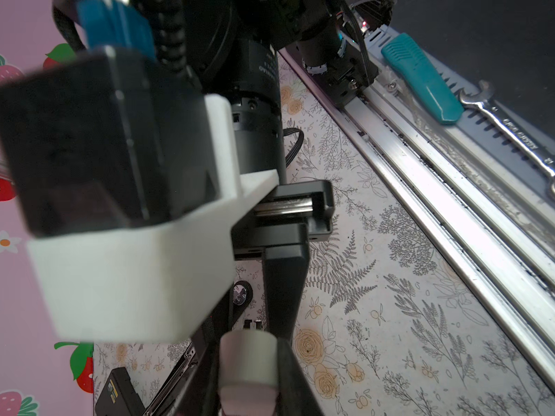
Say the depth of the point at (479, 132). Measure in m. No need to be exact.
0.29
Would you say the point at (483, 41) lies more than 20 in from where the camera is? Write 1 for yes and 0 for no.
0
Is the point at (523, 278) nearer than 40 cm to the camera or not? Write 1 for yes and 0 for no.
1
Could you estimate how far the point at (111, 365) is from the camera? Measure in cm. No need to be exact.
46
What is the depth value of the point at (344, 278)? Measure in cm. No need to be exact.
31
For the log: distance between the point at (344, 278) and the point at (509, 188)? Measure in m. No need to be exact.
0.18
